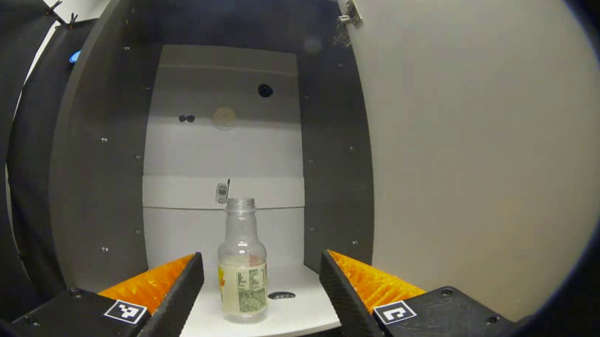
additional distance the open dark cabinet near (108, 164) beyond the spot at pixel (466, 102): 9.2 cm.
camera range to the white shelf ledge near (182, 192): 46.7 cm.
real distance the open dark cabinet near (108, 164) to the white shelf ledge near (182, 192): 21.8 cm.
the spot at pixel (437, 128)-the spot at pixel (213, 260) closer to camera: The spot at pixel (437, 128).
